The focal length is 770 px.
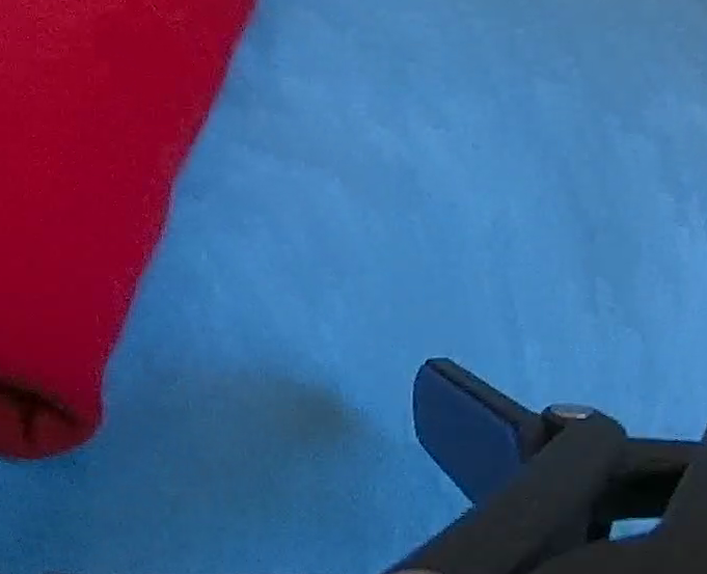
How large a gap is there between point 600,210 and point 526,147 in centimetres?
3.5

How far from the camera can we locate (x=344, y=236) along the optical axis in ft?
0.659

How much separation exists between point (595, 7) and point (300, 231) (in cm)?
25.5

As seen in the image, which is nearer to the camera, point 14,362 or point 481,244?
point 14,362

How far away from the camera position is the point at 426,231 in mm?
205

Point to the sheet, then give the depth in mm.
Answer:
(538,126), 256 mm

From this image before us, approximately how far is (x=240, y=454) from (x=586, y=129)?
175mm

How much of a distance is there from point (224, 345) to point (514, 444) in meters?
0.086

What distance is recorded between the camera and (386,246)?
0.199 meters

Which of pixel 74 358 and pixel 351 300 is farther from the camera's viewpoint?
pixel 351 300

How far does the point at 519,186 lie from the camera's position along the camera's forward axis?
0.741ft

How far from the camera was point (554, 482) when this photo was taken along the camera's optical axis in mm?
83

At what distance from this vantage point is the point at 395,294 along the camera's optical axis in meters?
0.189

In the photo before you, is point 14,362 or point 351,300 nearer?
point 14,362

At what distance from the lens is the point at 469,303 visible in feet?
0.621

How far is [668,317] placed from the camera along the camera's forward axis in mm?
196

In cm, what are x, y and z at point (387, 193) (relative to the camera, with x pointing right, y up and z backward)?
(1.0, 2.6, -21.4)

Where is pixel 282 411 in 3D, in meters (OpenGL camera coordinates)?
(-0.014, -0.027, -0.163)
